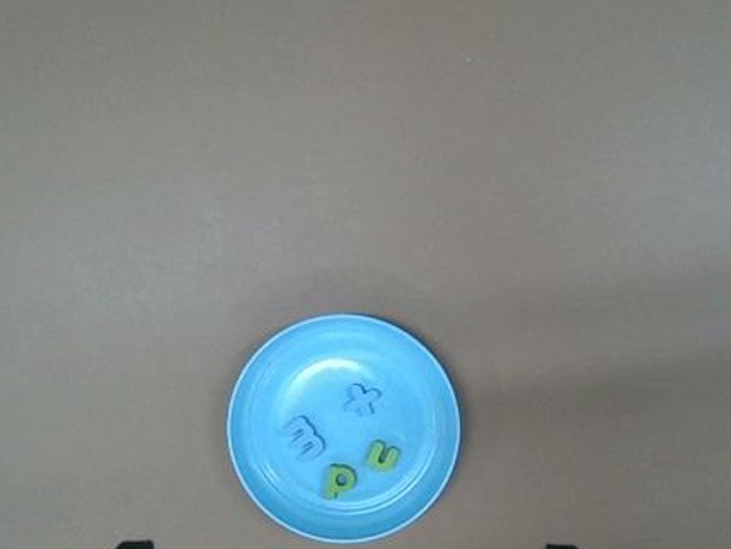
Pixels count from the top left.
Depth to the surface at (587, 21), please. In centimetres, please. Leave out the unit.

57.7

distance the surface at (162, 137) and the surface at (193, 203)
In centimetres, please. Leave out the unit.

6.3

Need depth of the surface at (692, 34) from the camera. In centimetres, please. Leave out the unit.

57.3

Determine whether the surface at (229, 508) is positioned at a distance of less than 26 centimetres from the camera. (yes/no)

No

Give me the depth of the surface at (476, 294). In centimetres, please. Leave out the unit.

57.9

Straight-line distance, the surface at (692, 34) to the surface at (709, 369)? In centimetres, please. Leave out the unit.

29.0

